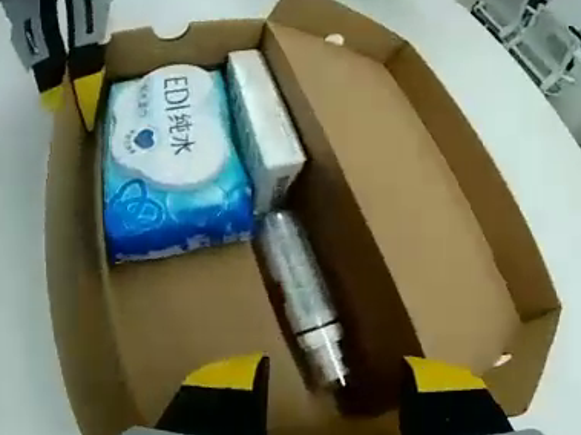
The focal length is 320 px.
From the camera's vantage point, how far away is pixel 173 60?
0.725 feet

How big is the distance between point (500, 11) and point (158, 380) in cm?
317.6

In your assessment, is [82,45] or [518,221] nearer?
[82,45]

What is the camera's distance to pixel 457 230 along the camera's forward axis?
0.692ft

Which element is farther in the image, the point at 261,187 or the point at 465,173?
the point at 465,173

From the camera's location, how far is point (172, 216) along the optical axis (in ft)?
0.580

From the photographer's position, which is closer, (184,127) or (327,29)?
(184,127)

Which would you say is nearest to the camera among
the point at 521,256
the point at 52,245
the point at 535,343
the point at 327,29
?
the point at 52,245

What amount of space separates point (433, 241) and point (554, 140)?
0.575m

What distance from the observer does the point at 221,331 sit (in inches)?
7.80

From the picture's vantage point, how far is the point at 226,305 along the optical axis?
20.7 cm

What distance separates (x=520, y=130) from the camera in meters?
0.448

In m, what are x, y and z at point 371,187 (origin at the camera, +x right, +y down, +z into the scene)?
(0.044, -0.016, 0.174)

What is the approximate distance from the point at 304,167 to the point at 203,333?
0.125 meters

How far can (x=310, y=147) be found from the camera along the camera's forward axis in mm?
192

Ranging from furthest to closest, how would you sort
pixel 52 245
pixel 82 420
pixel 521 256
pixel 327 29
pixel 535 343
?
1. pixel 327 29
2. pixel 521 256
3. pixel 535 343
4. pixel 52 245
5. pixel 82 420

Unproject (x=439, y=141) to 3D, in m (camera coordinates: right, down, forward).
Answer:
(0.136, -0.070, 0.270)

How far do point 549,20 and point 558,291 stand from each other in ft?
8.660

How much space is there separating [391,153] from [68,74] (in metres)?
0.230

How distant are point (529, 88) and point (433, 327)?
2.535ft

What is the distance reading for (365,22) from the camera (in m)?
0.256

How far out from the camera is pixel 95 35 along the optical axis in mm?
158

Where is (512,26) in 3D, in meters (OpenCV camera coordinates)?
(1.801, -1.610, 1.873)
